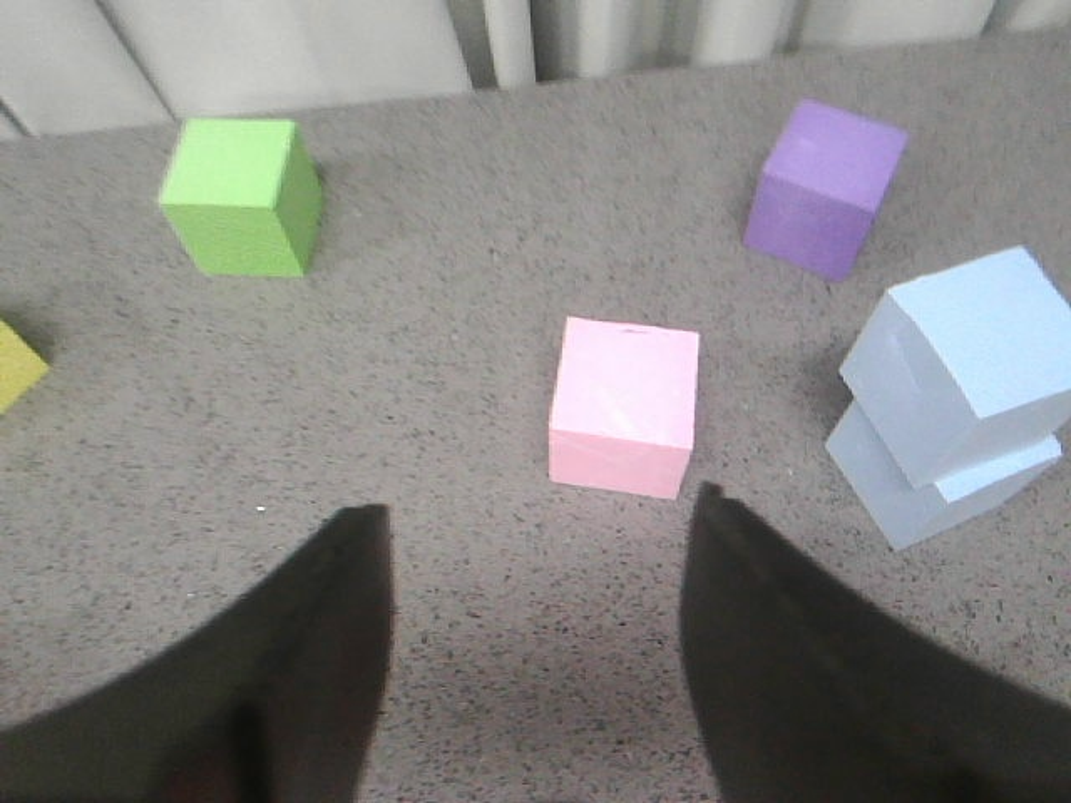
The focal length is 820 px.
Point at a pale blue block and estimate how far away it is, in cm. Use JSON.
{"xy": [958, 367], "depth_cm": 29.3}
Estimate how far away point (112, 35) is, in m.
0.484
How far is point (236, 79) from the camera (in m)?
0.530
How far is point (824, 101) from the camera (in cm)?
53.6
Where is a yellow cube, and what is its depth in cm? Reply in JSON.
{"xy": [20, 363], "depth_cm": 42.8}
